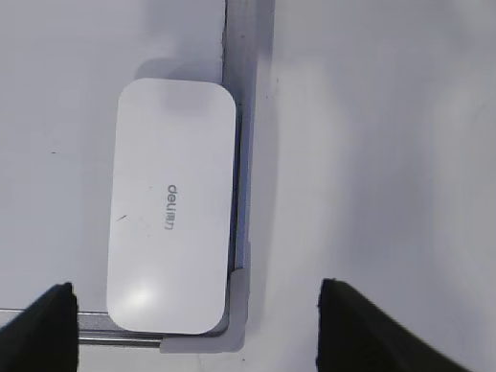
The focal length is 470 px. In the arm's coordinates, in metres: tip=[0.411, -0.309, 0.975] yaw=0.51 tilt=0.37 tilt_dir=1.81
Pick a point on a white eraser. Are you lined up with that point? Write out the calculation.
White eraser: at (172, 189)
Going straight down, the gripper lands at: (168, 247)
Error right in the picture ≈ 0.003 m
Error up in the picture ≈ 0.029 m
Picture right, in the arm's axes = (cos(yaw), sin(yaw)) = (cos(0.51), sin(0.51)) = (0.873, 0.488)
Picture up, in the arm's axes = (-sin(yaw), cos(yaw)) = (-0.488, 0.873)
Move = error right · picture right + error up · picture up = 0.003 · (0.873, 0.488) + 0.029 · (-0.488, 0.873) = (-0.012, 0.027) m
Goal = tip + move = (0.411, -0.309) + (-0.012, 0.027) = (0.399, -0.282) m
Length of the move = √((-0.012)² + 0.027²) = 0.030 m
Lined up (within 0.02 m)? 0.030 ≥ 0.02, so no
